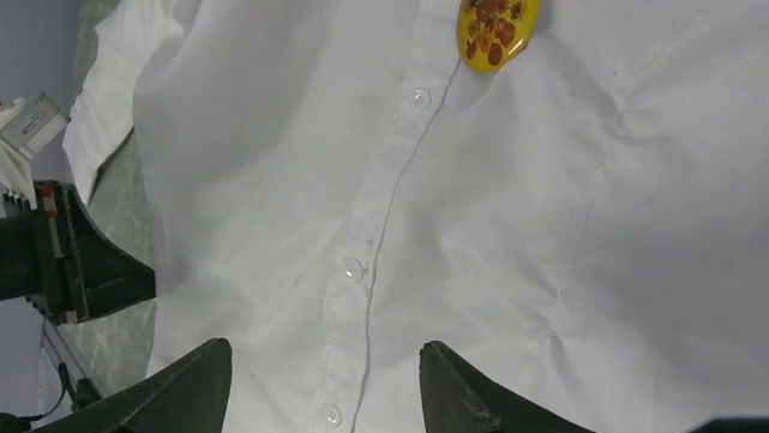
Depth-wise, along the approach, the shirt button at 330,413 lies in front of the fingers by 2.0 inches.
